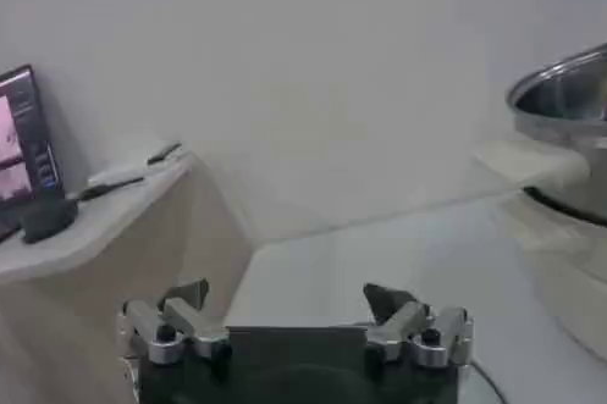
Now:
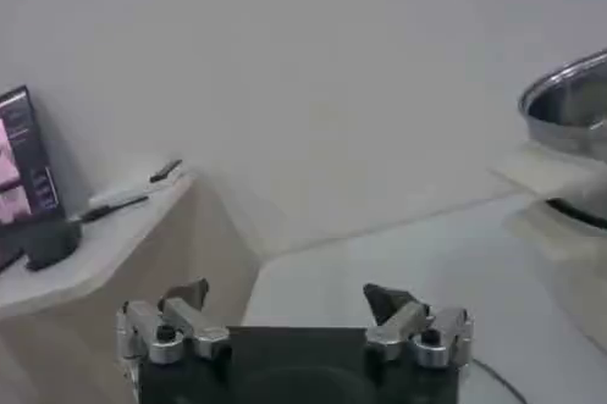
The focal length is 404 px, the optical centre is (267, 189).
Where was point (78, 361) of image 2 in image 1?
[73, 339]
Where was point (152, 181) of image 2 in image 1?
[149, 163]
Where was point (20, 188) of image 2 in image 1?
[21, 165]
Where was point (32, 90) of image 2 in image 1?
[36, 69]
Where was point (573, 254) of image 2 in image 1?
[549, 244]
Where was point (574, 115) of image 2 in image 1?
[565, 110]
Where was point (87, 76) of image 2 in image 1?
[90, 57]
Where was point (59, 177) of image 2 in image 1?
[60, 156]
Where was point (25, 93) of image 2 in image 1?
[29, 71]
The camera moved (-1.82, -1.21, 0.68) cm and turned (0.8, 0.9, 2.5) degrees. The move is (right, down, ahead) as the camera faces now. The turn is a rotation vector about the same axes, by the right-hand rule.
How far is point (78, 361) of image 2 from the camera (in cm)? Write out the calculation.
In image 1: (73, 339)
Lens distortion: small
Corrected for the turn = (73, 339) rotated by (-0.8, -0.9, -2.5) degrees = (71, 355)
Disparity in x = 71 − 78 = -7 px, too small to triangulate
Depth by eye ≈ 92.7 cm
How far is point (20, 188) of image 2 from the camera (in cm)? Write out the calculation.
In image 1: (21, 165)
Lens distortion: small
Corrected for the turn = (21, 165) rotated by (-0.8, -0.9, -2.5) degrees = (12, 181)
Disparity in x = 12 − 20 = -8 px, too small to triangulate
Depth by eye ≈ 73.1 cm
